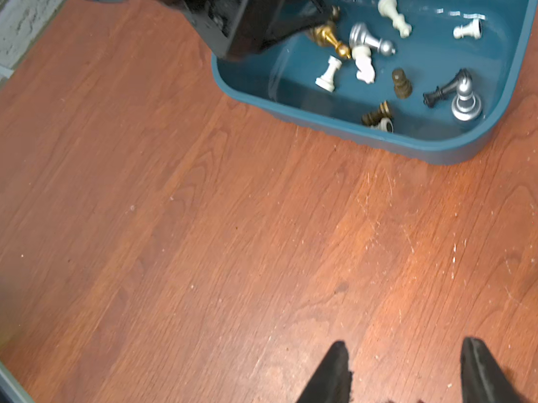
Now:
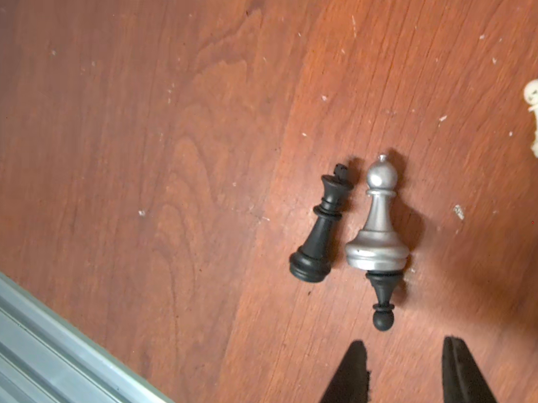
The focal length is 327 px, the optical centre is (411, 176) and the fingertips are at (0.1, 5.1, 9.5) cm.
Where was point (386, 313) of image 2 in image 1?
out of view
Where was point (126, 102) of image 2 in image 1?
[237, 332]
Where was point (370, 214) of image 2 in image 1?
out of view
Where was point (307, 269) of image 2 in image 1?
out of view
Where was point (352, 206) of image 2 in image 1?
out of view
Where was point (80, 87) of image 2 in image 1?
[205, 314]
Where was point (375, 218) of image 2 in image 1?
out of view
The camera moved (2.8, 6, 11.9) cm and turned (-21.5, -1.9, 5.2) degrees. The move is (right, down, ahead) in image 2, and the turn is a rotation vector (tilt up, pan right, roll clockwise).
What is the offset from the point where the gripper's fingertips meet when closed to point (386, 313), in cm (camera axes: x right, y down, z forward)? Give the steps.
In image 1: out of view, so can't triangulate
Depth ≈ 13.4 cm
Right of the camera ≈ -1.0 cm
Down from the camera ≈ 5.2 cm
Offset = (right, down, depth) - fingertips = (-1.0, 5.2, 13.4) - (0.1, 5.1, 9.5) = (-1.1, 0.1, 3.9) cm
Is that point where the fingertips would close? no
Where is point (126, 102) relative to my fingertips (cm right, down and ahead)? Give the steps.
In image 1: (237, 332)
Lens distortion: small
With the camera's turn undone = (237, 332) rotated by (21.5, 1.9, -5.2) degrees = (275, 210)
Shift in x = 275 - 126 = 149 px
Pixels from centre = 275 - 411 = -136 px
Depth = (focal length * move right - pixels from centre * move ahead) / shift = (327 * 2.8 - (-136) * 11.9) / 149 = (915.6 - (-1618.4)) / 149 = 2534 / 149 = 17.0 cm
Right of the camera ≈ -14.8 cm
Down from the camera ≈ -3.6 cm
Offset = (right, down, depth) - fingertips = (-14.8, -3.6, 17.0) - (0.1, 5.1, 9.5) = (-14.9, -8.7, 7.5) cm
Is that point where the fingertips would close? no
